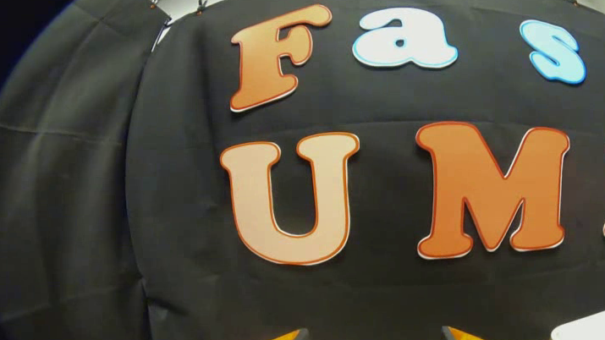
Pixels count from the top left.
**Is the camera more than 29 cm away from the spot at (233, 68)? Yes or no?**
yes

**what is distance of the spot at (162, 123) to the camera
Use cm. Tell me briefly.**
Close to 64.6 cm.

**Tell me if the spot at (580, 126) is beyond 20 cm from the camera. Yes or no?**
yes

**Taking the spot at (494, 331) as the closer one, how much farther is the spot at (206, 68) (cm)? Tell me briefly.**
About 29.7 cm further away.

